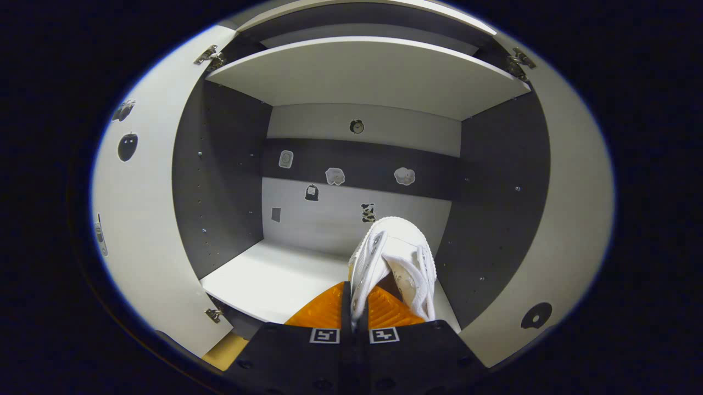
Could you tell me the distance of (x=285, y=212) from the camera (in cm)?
44.0

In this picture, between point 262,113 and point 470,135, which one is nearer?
point 470,135

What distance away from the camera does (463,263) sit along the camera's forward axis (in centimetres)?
26.2

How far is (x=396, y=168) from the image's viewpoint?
38.3 cm

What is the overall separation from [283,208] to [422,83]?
17.77 inches

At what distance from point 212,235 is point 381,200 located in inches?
15.26

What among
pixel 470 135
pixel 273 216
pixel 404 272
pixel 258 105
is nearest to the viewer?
pixel 404 272

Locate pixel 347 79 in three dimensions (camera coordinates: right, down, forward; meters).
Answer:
(-0.007, -0.248, 0.237)

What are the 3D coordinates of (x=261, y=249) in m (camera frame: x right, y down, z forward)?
(-0.244, 0.145, 0.411)

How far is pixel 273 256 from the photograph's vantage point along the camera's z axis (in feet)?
1.282

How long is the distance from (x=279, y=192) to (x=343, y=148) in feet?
0.686

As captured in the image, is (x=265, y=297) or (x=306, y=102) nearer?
(x=265, y=297)

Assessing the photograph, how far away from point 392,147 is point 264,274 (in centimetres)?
42.7

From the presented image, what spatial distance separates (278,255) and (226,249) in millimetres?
139

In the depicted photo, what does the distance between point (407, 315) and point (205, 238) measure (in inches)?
14.05

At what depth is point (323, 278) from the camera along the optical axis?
1.112 ft

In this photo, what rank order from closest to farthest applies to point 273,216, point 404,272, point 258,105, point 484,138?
point 404,272 → point 484,138 → point 258,105 → point 273,216

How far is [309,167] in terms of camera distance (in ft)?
1.335

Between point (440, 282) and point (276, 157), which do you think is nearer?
point (440, 282)

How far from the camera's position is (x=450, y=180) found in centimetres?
36.9

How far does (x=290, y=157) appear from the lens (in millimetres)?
407

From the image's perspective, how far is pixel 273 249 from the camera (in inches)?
16.57

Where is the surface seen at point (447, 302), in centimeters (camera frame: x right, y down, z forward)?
(19.4, 23.0, 25.8)
